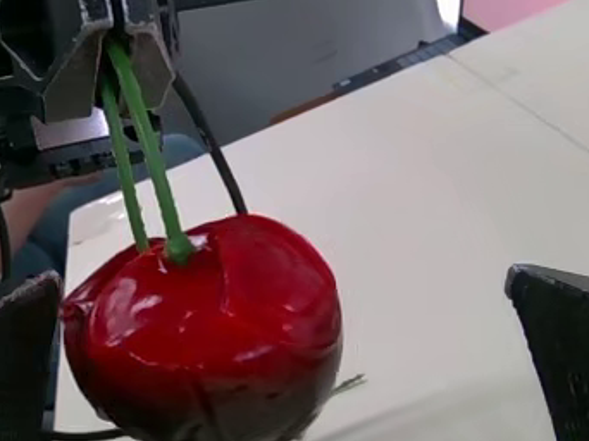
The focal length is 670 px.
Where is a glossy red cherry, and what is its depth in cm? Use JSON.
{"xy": [200, 335], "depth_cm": 8.2}
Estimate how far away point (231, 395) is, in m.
0.08
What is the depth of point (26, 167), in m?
0.14
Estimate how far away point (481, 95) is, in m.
0.56
